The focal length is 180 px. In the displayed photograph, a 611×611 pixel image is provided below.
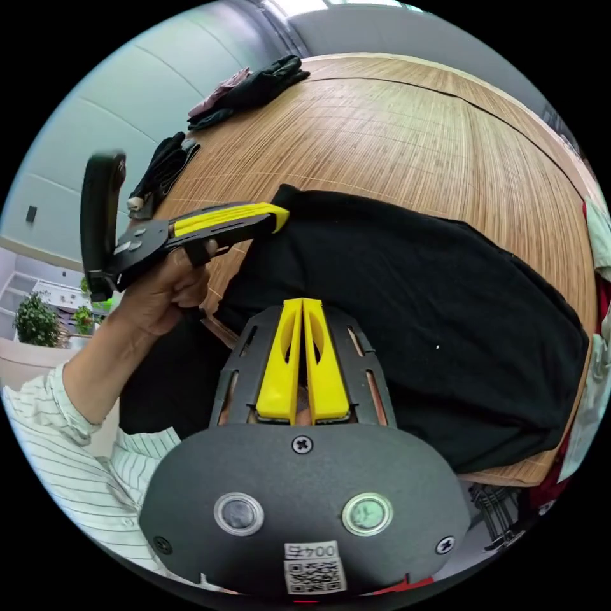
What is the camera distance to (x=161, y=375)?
0.899ft

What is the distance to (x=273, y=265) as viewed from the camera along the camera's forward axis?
8.38 inches

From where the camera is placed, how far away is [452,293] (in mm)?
145

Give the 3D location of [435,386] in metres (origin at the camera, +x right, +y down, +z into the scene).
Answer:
(0.129, 0.075, 0.140)

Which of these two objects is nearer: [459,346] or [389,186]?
[459,346]

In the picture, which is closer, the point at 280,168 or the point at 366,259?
the point at 366,259

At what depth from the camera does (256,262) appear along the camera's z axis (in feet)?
0.730

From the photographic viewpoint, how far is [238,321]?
8.63 inches

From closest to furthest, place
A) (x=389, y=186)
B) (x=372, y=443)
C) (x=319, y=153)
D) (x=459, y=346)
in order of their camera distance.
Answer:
(x=372, y=443) → (x=459, y=346) → (x=389, y=186) → (x=319, y=153)

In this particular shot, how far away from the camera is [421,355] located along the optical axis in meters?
0.150

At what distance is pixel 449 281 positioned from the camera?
0.147 m

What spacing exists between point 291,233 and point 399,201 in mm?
152

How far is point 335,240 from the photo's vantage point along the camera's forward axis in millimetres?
200

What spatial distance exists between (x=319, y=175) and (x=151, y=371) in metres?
0.485

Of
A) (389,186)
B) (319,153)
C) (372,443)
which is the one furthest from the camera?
(319,153)

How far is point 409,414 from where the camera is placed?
0.143m

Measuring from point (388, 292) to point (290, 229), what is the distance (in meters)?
0.144

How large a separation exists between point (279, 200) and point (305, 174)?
0.274ft

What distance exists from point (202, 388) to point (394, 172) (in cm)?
48.3

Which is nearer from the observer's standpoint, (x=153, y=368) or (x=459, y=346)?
(x=459, y=346)

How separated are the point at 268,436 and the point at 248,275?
0.208 meters

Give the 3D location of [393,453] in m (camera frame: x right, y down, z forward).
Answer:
(0.027, 0.044, 0.040)

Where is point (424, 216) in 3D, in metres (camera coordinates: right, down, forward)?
(0.137, -0.109, 0.161)
